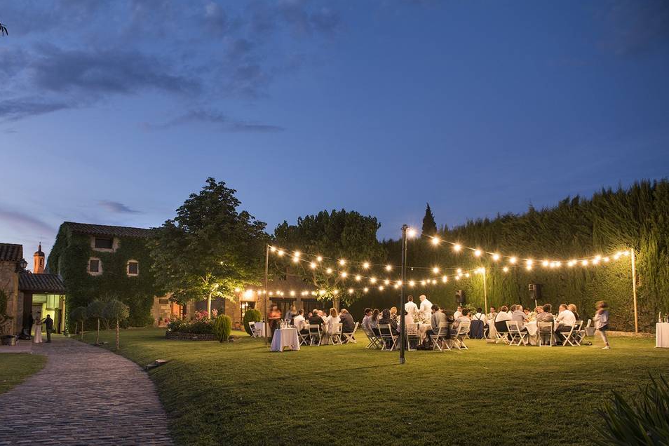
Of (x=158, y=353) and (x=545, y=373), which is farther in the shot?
(x=158, y=353)

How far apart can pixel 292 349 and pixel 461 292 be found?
35.9 ft

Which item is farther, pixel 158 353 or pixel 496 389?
pixel 158 353

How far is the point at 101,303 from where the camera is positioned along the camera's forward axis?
1115 inches

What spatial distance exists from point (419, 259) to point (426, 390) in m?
22.1

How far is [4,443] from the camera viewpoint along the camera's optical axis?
19.6 ft

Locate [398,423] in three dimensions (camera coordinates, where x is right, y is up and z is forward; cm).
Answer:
(73, -227, 620)

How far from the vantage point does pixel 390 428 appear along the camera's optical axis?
6023 millimetres

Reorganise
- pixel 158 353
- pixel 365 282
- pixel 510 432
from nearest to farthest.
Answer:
1. pixel 510 432
2. pixel 158 353
3. pixel 365 282

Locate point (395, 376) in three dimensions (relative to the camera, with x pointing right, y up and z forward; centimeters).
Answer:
(106, -266, 943)

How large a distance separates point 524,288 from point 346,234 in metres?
11.3

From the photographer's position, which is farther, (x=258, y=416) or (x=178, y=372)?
(x=178, y=372)

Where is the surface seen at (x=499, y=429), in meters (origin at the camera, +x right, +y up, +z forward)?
(1.75, -2.19, 5.79)

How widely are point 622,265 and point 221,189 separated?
17056 millimetres

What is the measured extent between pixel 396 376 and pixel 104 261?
31.4m

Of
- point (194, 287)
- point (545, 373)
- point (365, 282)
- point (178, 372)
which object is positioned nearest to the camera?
point (545, 373)

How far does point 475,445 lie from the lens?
5383mm

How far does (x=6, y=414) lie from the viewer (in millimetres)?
7613

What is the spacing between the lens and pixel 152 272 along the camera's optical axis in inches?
1469

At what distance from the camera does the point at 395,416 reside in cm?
645

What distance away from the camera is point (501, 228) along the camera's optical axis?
23.8m

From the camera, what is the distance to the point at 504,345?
16.2 m

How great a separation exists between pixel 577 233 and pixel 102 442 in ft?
58.2
